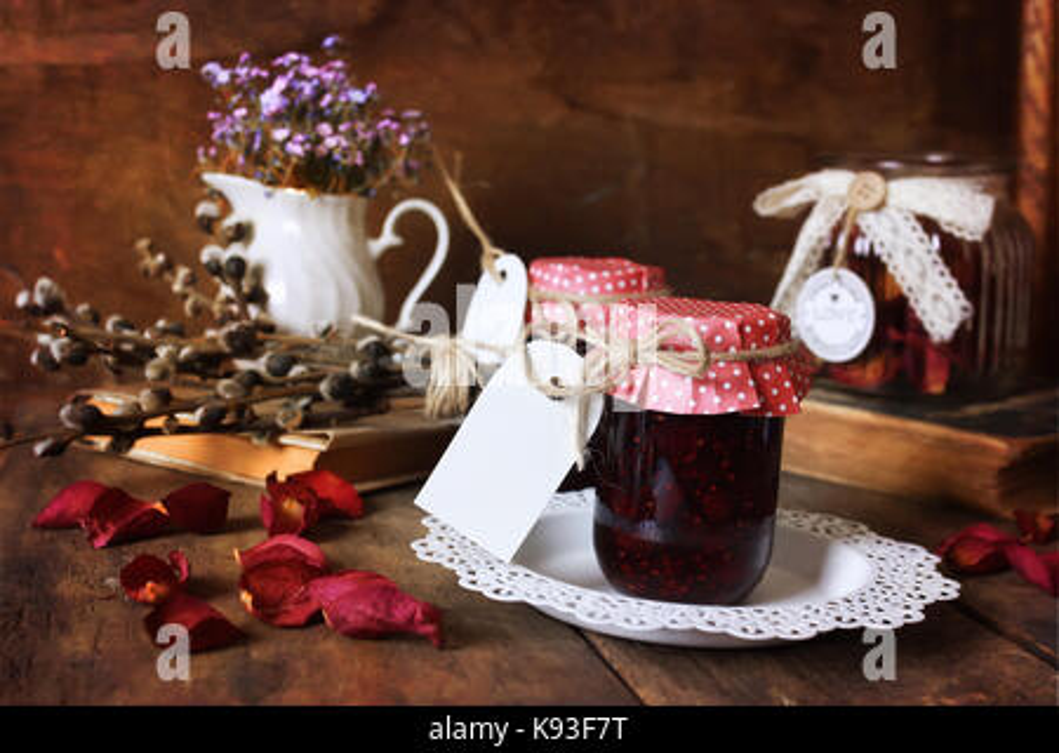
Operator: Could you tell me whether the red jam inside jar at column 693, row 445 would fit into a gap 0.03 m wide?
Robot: nope
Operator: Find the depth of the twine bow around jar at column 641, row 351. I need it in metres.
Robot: 0.541
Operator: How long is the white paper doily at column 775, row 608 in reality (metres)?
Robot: 0.200
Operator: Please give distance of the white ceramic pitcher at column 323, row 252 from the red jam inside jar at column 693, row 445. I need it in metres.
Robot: 0.296
